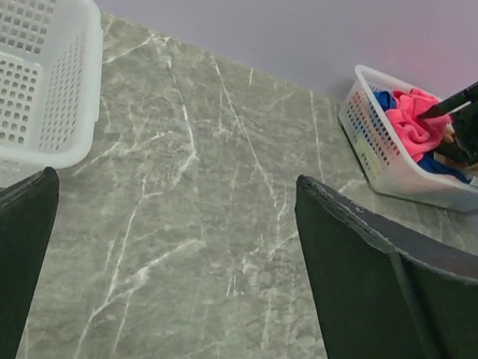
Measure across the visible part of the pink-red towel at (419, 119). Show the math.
Physical size: about 11.8 cm
Edge pixels: (402, 91), (436, 146)
Apparent size = sqrt((436 - 402)^2 + (146 - 91)^2) = 65 px
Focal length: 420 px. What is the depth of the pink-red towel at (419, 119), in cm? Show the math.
Depth = focal length * physical size / apparent size = 420 * 11.8 / 65 = 76.2 cm
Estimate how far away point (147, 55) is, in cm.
67.2
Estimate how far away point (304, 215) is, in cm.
13.7
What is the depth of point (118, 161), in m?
0.504
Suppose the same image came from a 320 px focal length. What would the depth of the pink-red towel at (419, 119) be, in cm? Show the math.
Depth = focal length * physical size / apparent size = 320 * 11.8 / 65 = 58.1 cm
